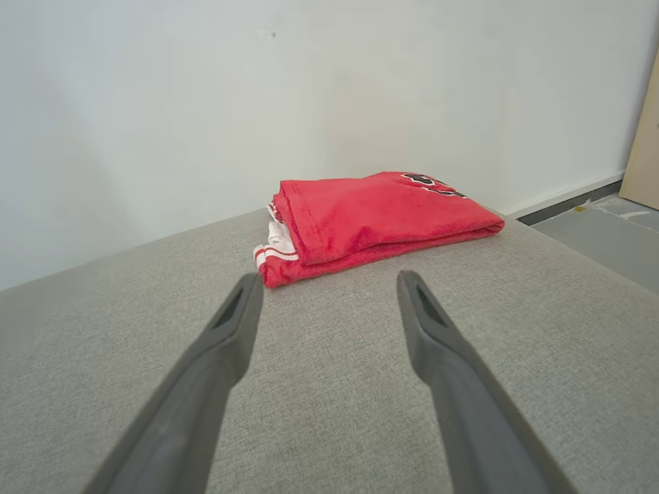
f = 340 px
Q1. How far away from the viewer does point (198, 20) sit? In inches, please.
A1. 20 inches

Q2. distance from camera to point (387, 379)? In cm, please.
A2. 19 centimetres

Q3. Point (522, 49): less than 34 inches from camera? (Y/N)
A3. Y

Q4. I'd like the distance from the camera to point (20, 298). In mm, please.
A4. 347 millimetres

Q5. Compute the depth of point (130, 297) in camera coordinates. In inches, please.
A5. 12 inches

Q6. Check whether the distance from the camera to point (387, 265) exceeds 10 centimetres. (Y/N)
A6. Y

